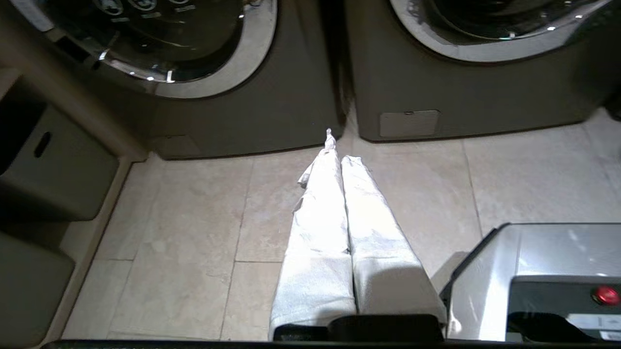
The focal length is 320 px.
Operator: Please tell me the depth of the surface at 426,233 as seen from the camera. Tell me briefly.
Robot: From where the picture was taken, the surface at 426,233 is about 852 millimeters away.
Operator: depth of the surface at 560,101
Tell me briefly.
Robot: The surface at 560,101 has a depth from the camera of 831 millimeters.
Operator: In three-dimensional space, how far apart are the surface at 426,233 and the surface at 491,224? Tell me briefly.
Robot: The surface at 426,233 and the surface at 491,224 sit about 168 millimeters from each other.
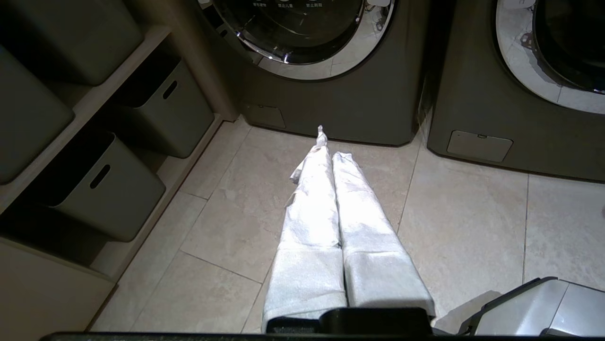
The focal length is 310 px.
Operator: Please tell me the depth of the surface at 100,188 as seen from the camera. Tell me briefly.
Robot: From where the picture was taken, the surface at 100,188 is about 938 millimeters away.
Operator: depth of the surface at 368,132
Tell me briefly.
Robot: The surface at 368,132 has a depth from the camera of 1085 millimeters.
Operator: In three-dimensional space, how far apart are the surface at 263,134 and the surface at 100,188? Tell me briefly.
Robot: The surface at 263,134 and the surface at 100,188 sit about 623 millimeters from each other.
